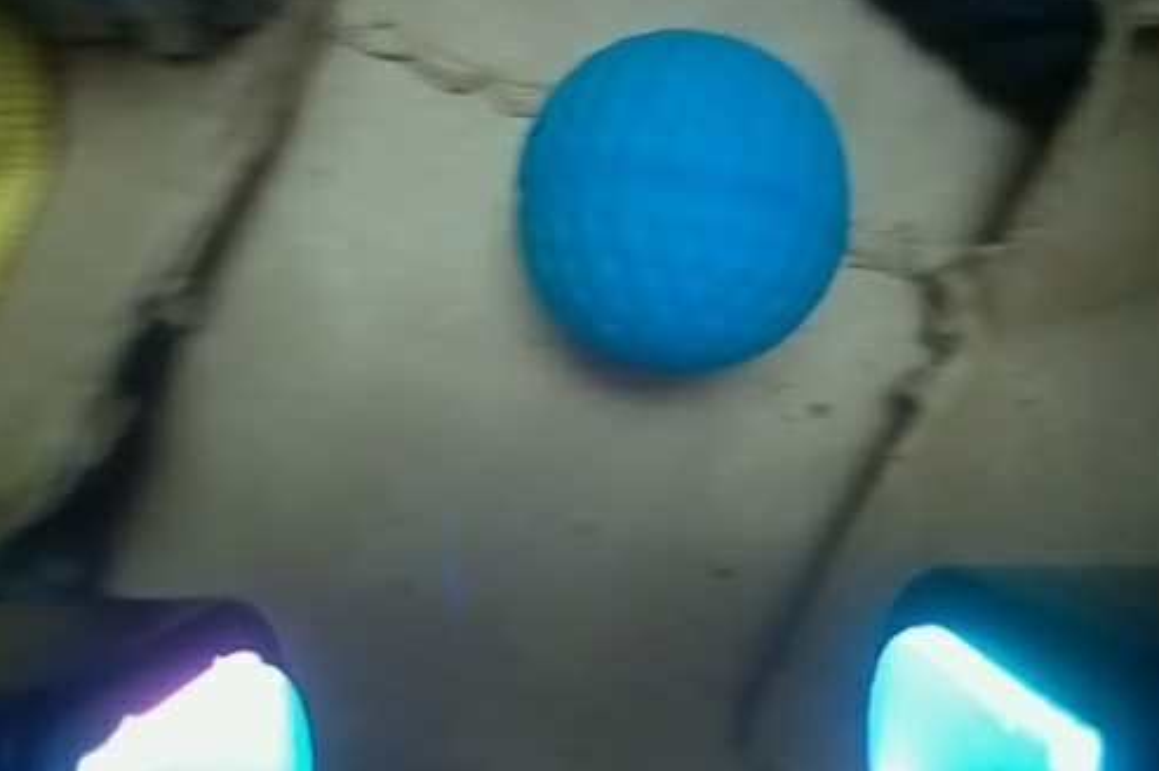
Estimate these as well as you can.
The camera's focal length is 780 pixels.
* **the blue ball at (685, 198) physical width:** 4 cm
